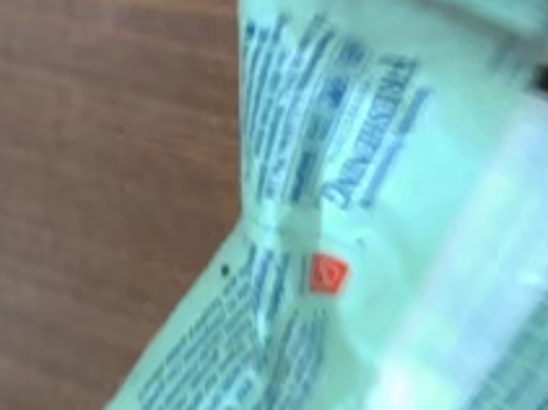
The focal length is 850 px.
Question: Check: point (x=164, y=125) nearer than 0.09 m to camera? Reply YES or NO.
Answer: NO

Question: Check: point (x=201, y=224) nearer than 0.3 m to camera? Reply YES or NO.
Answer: YES

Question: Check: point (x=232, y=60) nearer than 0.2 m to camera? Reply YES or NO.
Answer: YES

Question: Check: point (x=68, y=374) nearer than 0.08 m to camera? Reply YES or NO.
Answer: NO

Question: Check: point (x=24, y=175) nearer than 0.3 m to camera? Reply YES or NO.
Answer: YES

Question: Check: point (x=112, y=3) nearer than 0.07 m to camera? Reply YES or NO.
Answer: NO

